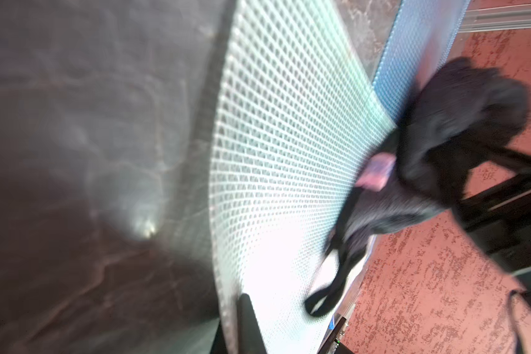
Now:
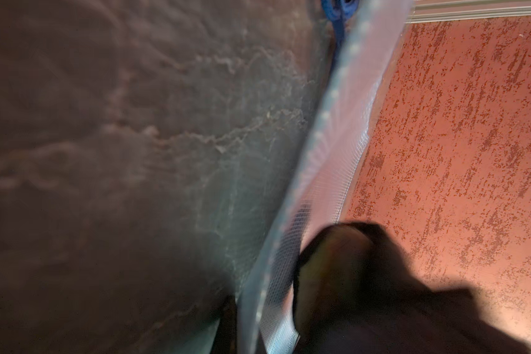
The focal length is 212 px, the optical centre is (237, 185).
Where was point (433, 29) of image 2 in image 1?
[495, 37]
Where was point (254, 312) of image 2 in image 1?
moved
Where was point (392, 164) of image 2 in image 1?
hidden
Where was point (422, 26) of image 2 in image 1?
[483, 35]
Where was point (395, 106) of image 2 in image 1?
hidden
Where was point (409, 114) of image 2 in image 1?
hidden
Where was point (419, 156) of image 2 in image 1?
hidden
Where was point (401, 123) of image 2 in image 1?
hidden
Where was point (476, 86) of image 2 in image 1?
out of view
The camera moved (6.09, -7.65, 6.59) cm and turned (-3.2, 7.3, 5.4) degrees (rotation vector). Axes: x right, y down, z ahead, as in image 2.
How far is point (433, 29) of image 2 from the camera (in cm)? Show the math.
In image 1: (495, 37)
Lens distortion: small, but non-square pixels can throw off triangulation
Depth ≈ 49.4 cm
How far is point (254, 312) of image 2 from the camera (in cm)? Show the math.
In image 1: it moved, so can't triangulate
Depth ≈ 8.6 cm
